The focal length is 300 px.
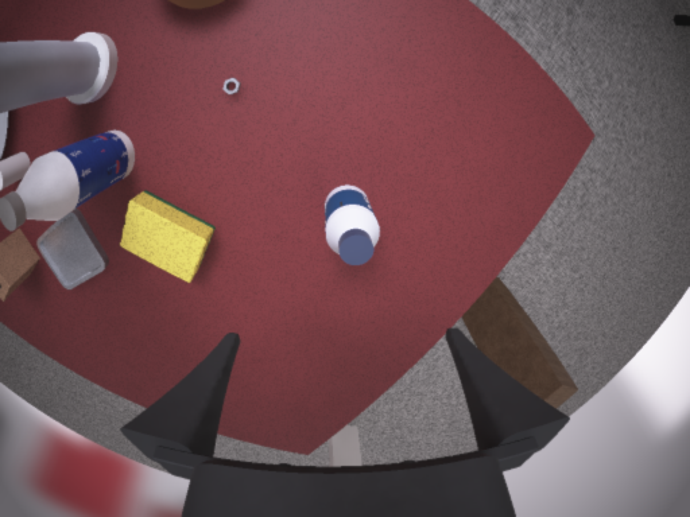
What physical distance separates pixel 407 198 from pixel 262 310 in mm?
254

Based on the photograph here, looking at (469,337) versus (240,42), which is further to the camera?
(469,337)

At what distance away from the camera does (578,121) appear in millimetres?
295

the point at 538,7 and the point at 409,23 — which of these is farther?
the point at 538,7

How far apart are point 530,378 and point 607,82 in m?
1.416

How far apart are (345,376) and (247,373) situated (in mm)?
178

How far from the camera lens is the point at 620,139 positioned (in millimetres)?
1017

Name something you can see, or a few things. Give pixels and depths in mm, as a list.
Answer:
- box (15, 261): 280 mm
- bottle (351, 225): 262 mm
- sponge (166, 234): 303 mm
- nut (228, 82): 255 mm
- cylinder (19, 170): 234 mm
- tray (72, 251): 335 mm

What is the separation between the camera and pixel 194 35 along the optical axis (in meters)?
0.226

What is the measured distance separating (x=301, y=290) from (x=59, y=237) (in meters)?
0.407

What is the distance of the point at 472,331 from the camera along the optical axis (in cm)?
121.9

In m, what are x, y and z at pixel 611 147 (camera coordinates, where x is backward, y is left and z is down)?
(-1.044, -1.384, -0.578)

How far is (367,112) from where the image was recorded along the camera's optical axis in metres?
0.291

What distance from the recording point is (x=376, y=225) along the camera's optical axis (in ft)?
0.910

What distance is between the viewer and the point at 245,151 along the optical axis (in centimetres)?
30.2

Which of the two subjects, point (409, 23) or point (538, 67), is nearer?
point (409, 23)

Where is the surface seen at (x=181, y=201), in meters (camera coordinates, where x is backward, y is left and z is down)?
(-0.323, 0.199, -0.070)

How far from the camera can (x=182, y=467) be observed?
7.3 centimetres
